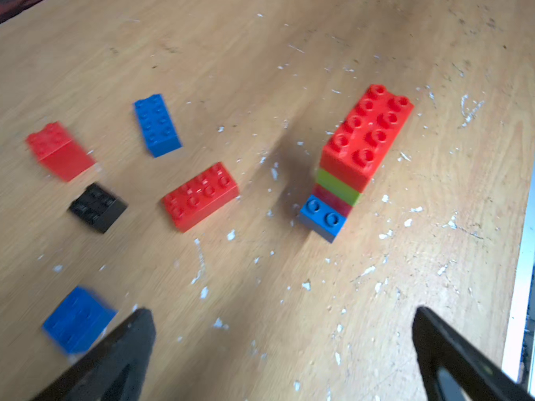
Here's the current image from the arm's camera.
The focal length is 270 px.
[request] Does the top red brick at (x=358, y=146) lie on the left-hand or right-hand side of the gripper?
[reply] right
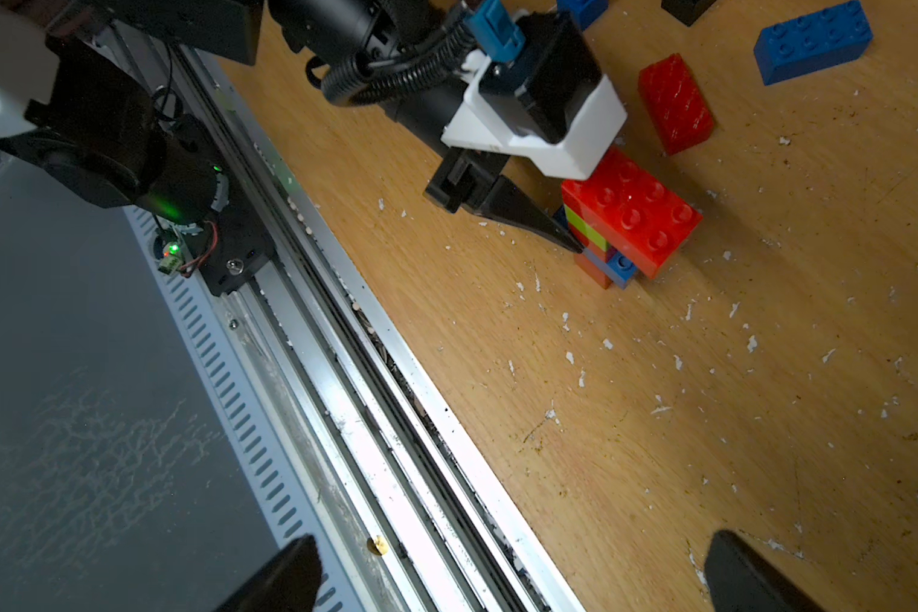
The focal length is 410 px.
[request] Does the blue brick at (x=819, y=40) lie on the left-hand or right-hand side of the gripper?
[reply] right
